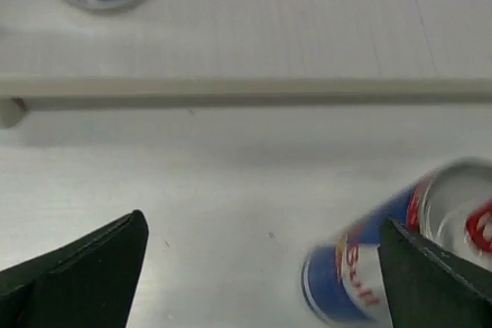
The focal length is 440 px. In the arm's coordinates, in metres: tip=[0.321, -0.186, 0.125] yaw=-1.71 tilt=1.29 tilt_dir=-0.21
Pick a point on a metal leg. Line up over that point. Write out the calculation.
Metal leg: at (0, 112)
Going straight down, the gripper lands at: (222, 280)
Error right in the picture ≈ -0.132 m
Error up in the picture ≈ 0.084 m
Picture right, in the arm's axes = (cos(yaw), sin(yaw)) = (cos(-1.71), sin(-1.71)) = (-0.139, -0.990)
Picture up, in the arm's axes = (-sin(yaw), cos(yaw)) = (0.990, -0.139)
Move = error right × picture right + error up × picture up = -0.132 × (-0.139, -0.990) + 0.084 × (0.990, -0.139) = (0.102, 0.119) m
Target = tip + move = (0.321, -0.186) + (0.102, 0.119) = (0.423, -0.067) m
Length of the move = √(0.102² + 0.119²) = 0.157 m
Lined up before moving (within 0.02 m)? 0.157 ≥ 0.02, so no
